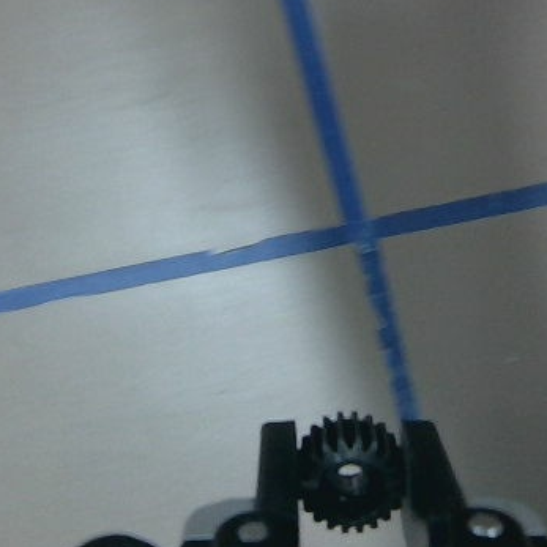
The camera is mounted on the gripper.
Query: the gear how wide
Report lengths in inches.
Result: About 0.8 in, judging by the image.
